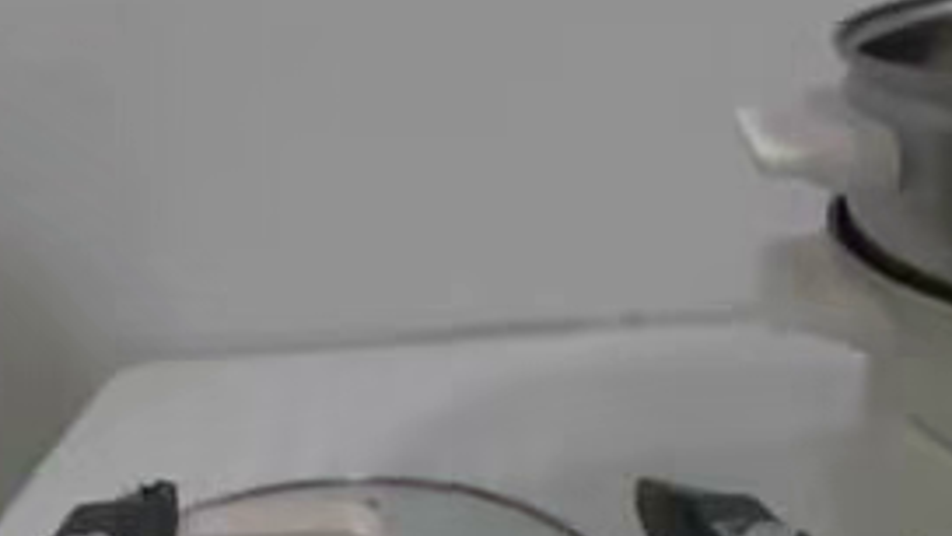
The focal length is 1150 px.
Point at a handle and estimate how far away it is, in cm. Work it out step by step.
Location: (810, 141)
Edge pixels: (743, 140), (894, 140)
Size in pixels = 894 − 743 = 151 px
True size ≈ 4.9 cm
Distance = focal length × true size ÷ size in pixels = 1150 × 4.9 ÷ 151 = 37.3 cm
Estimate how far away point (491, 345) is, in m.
0.760
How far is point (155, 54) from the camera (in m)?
0.751
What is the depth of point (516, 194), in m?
0.747
